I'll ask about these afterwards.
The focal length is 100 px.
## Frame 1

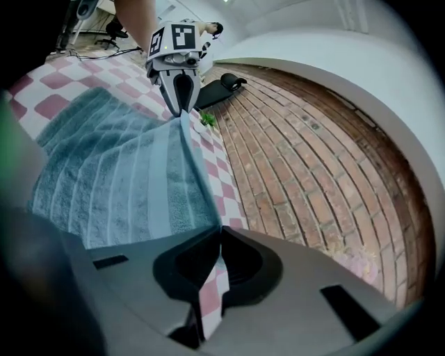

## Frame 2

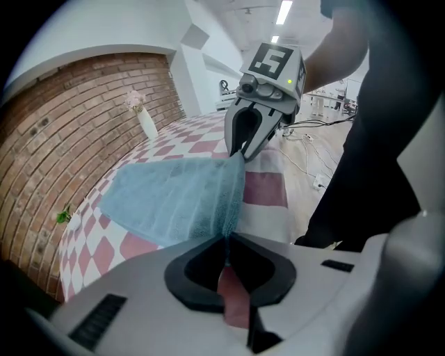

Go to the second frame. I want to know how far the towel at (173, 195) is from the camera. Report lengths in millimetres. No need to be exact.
160

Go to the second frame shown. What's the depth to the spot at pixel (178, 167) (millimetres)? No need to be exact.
204

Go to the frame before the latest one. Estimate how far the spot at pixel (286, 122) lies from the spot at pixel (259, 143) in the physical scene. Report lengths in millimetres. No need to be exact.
172

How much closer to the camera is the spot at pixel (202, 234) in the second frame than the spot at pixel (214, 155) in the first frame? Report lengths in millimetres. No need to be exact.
331

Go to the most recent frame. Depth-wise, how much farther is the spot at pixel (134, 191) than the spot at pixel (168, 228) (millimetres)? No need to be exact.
54

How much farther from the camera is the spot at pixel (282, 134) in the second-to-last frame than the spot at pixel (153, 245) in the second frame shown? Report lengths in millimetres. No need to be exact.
305

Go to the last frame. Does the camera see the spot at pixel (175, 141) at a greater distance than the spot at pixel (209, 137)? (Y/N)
Y

